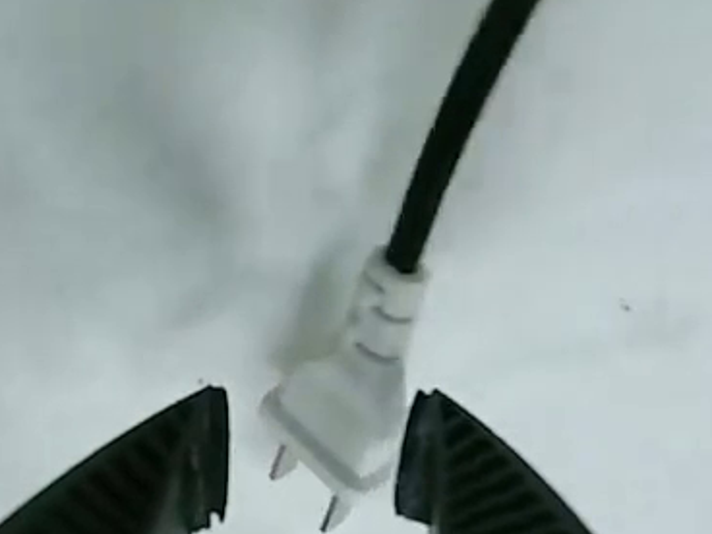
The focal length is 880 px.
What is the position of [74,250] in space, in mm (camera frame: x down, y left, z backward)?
(-3, 45, -137)

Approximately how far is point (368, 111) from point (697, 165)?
0.05m

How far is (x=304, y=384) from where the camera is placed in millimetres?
145

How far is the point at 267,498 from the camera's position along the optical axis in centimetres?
16.0

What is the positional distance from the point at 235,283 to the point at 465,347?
4.0 centimetres

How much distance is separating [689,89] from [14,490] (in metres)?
0.13

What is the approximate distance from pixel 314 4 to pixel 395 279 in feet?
0.14

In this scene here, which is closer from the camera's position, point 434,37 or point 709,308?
point 434,37

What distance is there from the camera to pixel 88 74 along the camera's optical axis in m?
0.12

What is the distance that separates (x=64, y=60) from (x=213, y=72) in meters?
0.02

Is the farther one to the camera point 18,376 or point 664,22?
point 18,376

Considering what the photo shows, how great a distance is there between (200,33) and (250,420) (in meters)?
0.07

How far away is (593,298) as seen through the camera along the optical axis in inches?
5.71

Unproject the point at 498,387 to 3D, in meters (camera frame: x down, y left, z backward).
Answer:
(0.020, -0.024, -0.151)

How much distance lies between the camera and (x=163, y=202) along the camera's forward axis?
134 millimetres

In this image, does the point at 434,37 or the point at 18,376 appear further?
the point at 18,376

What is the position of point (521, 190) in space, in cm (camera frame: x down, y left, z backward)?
(-1.1, -2.5, -13.6)

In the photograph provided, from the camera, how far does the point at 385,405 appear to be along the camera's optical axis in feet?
0.47

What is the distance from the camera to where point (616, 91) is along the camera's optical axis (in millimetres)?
130

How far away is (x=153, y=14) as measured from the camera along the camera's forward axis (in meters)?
0.12

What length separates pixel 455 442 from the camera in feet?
0.38
